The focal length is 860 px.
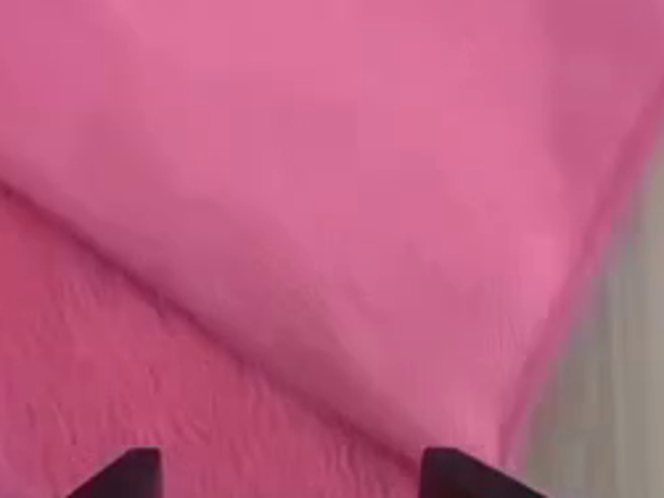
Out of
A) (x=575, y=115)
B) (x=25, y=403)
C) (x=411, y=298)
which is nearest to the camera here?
(x=25, y=403)

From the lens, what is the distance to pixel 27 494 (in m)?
0.117

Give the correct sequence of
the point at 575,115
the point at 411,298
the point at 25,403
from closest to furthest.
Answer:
the point at 25,403, the point at 411,298, the point at 575,115

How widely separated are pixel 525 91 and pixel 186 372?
8.3 cm

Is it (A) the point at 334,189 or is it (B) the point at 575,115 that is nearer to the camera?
(A) the point at 334,189

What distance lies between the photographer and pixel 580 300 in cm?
15.6

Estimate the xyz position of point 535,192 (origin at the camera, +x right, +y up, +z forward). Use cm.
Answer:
(3.5, 1.0, 15.9)

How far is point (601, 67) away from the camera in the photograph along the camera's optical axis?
173 mm

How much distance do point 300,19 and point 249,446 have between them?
7.9 centimetres

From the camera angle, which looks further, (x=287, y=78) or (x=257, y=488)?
(x=287, y=78)

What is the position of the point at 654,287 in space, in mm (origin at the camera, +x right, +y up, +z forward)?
(59, -8, 167)

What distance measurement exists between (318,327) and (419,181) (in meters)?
0.034

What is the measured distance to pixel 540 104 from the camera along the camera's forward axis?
0.167 metres

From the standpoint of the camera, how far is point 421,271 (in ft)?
0.477

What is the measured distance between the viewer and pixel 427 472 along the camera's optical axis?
104 millimetres

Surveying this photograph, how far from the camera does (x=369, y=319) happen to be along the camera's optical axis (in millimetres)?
139

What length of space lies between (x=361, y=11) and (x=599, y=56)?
0.046m

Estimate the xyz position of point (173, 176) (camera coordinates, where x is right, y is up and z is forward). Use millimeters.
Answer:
(-26, 12, 141)

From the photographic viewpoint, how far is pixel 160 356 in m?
0.132

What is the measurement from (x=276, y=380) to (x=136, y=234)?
3.2 cm

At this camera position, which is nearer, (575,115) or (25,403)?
(25,403)

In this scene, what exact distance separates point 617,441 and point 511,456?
21 mm

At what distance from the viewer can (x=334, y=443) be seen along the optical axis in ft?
0.437
